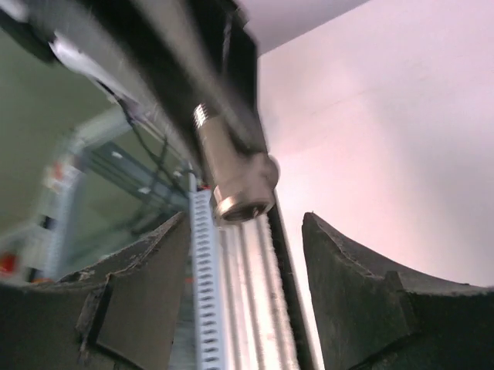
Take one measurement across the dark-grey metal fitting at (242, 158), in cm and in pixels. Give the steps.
Actual size ≈ 2.8 cm
Edge pixels: (207, 166), (266, 153)
Size in pixels = √((266 − 207)² + (166 − 153)²) = 60 px
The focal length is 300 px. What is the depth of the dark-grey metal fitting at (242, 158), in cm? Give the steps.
Distance from the camera = focal length × actual size ÷ size in pixels = 300 × 2.8 ÷ 60 = 14.0 cm
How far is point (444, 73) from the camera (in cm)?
43.8
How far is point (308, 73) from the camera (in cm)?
56.3
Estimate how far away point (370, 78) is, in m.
0.493
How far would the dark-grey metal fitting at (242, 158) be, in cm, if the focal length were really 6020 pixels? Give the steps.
Distance from the camera = focal length × actual size ÷ size in pixels = 6020 × 2.8 ÷ 60 = 280.9 cm
